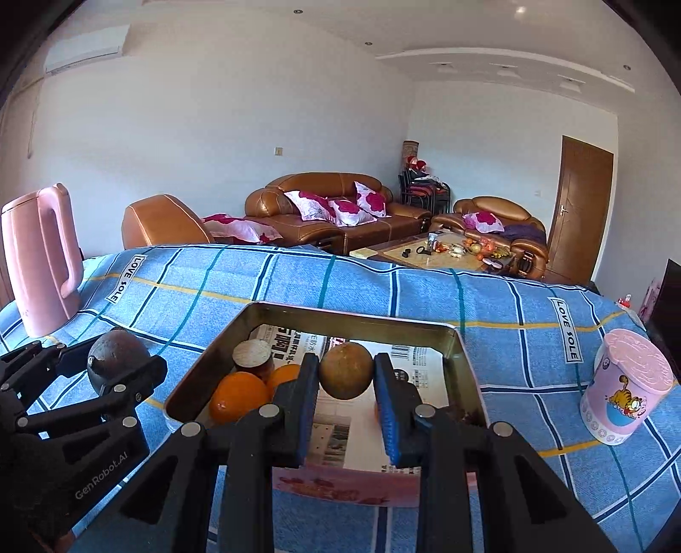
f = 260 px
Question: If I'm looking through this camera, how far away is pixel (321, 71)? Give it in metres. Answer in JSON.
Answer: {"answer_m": 2.284}

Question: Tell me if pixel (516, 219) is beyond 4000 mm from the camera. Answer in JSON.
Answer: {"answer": false}

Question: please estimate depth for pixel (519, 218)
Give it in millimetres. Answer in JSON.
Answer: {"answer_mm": 2810}

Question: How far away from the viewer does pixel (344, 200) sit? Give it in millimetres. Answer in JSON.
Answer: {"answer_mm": 2578}

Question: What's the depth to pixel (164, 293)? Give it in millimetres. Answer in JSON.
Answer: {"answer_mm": 289}

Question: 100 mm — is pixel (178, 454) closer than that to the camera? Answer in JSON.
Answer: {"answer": true}

